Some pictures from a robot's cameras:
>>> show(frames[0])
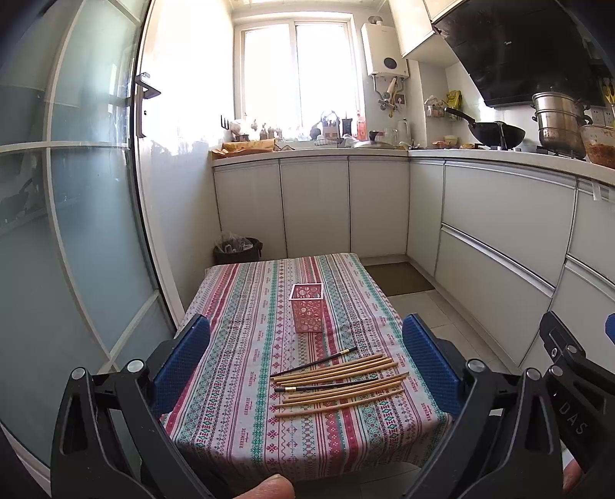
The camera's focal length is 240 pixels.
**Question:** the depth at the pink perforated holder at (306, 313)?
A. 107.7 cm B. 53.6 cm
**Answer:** B.

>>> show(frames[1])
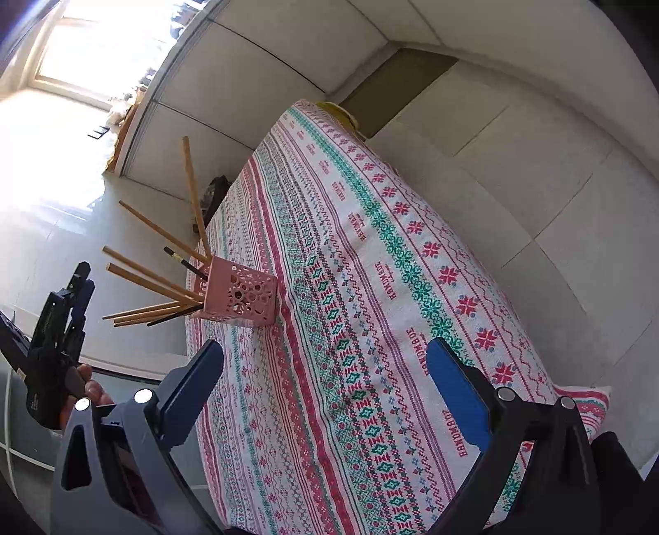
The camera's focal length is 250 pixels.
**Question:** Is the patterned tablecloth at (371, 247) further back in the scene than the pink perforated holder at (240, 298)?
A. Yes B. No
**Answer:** B.

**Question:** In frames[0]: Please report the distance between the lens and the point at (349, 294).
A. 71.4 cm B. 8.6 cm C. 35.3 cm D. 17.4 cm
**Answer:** A.

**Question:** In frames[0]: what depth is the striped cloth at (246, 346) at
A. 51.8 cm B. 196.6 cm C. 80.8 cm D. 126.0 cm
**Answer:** A.

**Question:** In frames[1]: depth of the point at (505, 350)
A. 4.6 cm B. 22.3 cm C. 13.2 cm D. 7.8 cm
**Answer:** C.

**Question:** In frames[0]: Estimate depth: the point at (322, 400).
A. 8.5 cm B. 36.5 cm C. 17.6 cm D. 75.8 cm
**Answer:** B.

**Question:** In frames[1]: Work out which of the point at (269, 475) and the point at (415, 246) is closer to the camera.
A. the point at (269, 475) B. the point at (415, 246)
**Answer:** B.

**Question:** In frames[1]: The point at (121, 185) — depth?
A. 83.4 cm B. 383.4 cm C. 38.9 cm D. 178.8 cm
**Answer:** A.

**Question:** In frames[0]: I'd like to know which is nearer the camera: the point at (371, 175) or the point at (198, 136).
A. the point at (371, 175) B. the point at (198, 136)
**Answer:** B.

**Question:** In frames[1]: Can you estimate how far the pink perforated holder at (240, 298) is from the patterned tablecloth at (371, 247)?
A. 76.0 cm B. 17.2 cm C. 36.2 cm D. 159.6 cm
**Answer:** B.

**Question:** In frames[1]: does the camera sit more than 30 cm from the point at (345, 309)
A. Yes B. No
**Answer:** B.

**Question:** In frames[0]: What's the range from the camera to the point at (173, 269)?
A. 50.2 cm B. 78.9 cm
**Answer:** B.

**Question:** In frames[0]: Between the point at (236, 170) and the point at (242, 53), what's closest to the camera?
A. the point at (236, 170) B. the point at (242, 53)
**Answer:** A.

